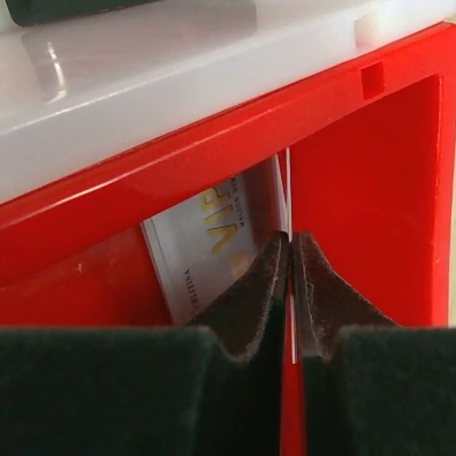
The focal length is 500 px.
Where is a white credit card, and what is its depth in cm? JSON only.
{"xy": [205, 236], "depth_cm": 17.7}
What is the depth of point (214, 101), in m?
0.08
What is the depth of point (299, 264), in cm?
11.2
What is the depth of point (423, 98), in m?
0.13
